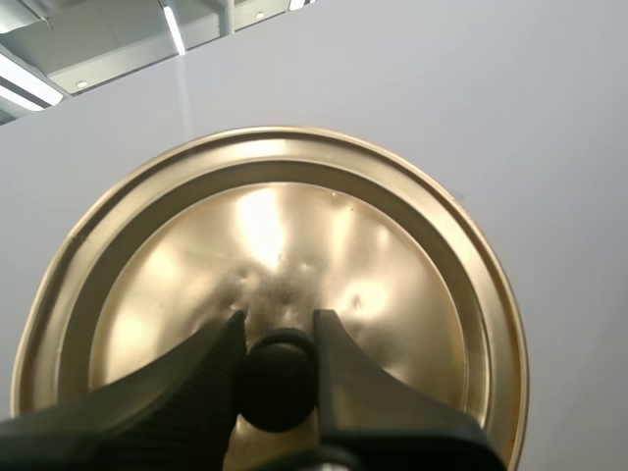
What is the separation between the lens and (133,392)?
0.235 ft

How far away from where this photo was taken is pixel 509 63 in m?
0.386

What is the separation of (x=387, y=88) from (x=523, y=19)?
167 millimetres

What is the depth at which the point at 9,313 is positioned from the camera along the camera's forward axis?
330mm

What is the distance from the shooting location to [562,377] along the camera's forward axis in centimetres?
40.7

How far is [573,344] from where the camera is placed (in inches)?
16.01

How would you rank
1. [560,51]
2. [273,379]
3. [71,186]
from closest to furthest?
[273,379] < [71,186] < [560,51]

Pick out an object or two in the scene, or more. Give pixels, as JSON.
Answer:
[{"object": "gold lid", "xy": [274, 285]}]

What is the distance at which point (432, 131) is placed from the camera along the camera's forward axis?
0.376 metres

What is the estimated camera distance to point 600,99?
396mm

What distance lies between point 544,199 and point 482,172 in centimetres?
7.2

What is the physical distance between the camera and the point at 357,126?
36.8 centimetres

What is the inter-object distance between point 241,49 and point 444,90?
0.654 feet

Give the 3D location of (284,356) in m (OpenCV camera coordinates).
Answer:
(-0.010, 0.038, 0.113)

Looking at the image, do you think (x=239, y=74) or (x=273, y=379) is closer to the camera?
(x=273, y=379)

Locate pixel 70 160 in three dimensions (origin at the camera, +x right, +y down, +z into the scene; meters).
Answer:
(-0.218, -0.061, 0.334)

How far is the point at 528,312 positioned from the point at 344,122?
0.881 feet

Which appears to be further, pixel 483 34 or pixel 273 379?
pixel 483 34
